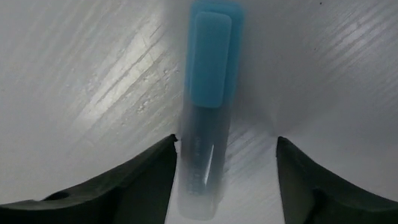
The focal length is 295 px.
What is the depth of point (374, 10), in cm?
12.7
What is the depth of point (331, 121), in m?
0.150
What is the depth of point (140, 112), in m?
0.147
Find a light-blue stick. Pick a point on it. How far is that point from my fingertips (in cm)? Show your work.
Where the fingertips would meet: pixel (225, 144), depth ≈ 14.9 cm
Light-blue stick: pixel (209, 117), depth ≈ 13.8 cm
Forward = object depth - fingertip depth = 13.8 - 14.9 = -1.1 cm
Right of the fingertips ≈ -0.7 cm
Down from the fingertips ≈ -1.4 cm
Straight-line distance = sqrt(forward^2 + right^2 + down^2) = sqrt((-1.1)^2 + (-0.7)^2 + (-1.4)^2) = 1.9 cm
